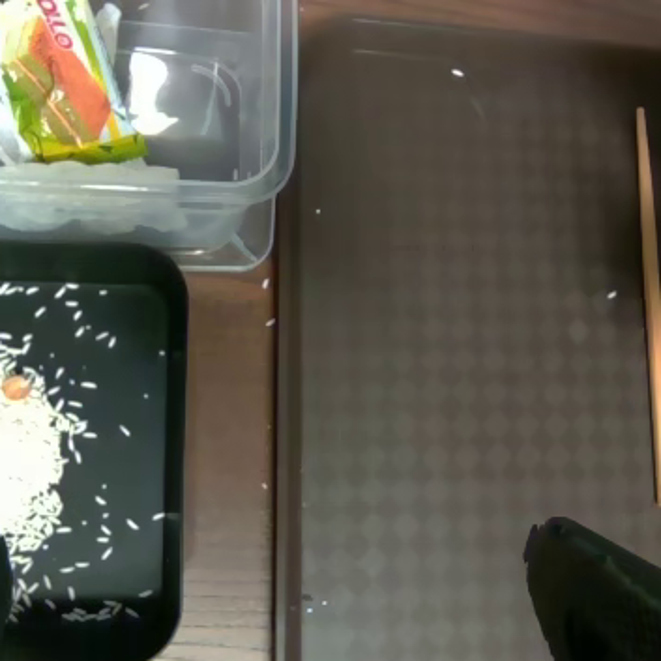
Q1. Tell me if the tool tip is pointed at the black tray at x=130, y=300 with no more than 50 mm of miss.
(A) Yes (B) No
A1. (B)

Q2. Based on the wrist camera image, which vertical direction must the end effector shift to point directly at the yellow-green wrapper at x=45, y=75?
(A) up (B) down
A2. (A)

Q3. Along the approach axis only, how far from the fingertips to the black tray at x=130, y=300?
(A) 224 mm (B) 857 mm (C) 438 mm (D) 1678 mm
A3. (A)

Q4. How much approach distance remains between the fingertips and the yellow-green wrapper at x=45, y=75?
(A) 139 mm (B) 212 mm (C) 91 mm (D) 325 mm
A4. (B)

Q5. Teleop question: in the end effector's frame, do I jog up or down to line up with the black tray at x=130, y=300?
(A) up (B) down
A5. (B)

